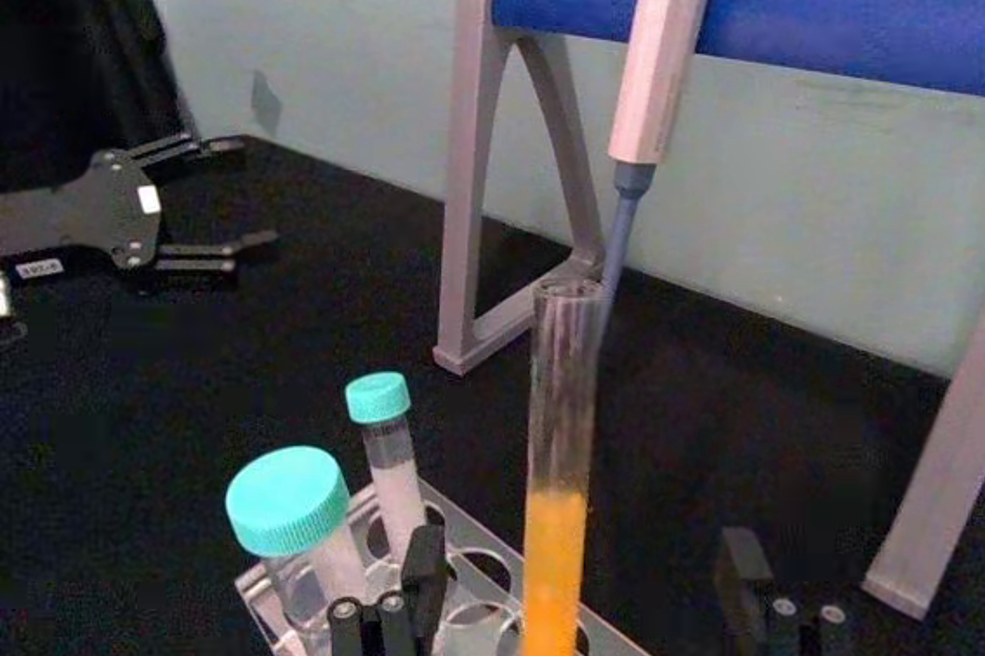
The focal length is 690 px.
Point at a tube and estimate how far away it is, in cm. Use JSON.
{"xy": [565, 304], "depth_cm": 17.6}
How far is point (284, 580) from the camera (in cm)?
20.9
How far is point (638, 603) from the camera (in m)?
0.306
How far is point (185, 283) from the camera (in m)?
0.346
